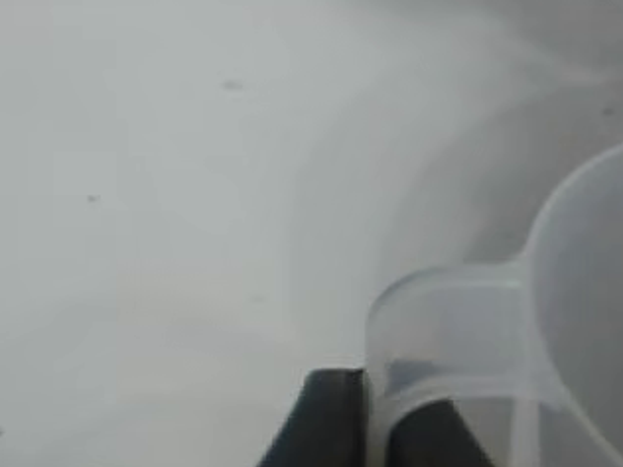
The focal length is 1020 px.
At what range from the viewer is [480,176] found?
25.1cm

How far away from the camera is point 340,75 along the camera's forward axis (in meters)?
0.276

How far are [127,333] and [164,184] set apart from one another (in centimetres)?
4.5

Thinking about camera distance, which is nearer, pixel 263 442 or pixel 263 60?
pixel 263 442

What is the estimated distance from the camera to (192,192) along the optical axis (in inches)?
9.25

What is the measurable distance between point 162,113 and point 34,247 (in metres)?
0.054

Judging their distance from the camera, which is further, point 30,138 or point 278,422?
point 30,138

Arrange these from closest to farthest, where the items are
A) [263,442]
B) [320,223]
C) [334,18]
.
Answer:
[263,442] < [320,223] < [334,18]

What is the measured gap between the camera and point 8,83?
0.256 metres

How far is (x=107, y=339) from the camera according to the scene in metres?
0.201

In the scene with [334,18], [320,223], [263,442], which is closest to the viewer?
[263,442]

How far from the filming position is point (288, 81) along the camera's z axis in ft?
0.890

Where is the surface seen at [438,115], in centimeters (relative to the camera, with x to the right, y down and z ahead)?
(3.4, -3.1, 26.8)

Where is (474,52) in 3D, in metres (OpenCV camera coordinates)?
(0.047, -0.053, 0.293)

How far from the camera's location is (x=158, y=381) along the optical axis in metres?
0.195

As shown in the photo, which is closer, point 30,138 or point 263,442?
point 263,442

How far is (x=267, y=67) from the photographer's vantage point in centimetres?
27.5

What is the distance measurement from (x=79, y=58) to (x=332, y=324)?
0.107m

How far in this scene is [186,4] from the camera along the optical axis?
292 millimetres

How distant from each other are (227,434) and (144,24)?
0.448ft

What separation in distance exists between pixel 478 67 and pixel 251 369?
12.9cm

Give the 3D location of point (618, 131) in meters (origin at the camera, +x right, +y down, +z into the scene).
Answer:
(0.083, -0.028, 0.272)

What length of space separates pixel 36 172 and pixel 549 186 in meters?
0.122
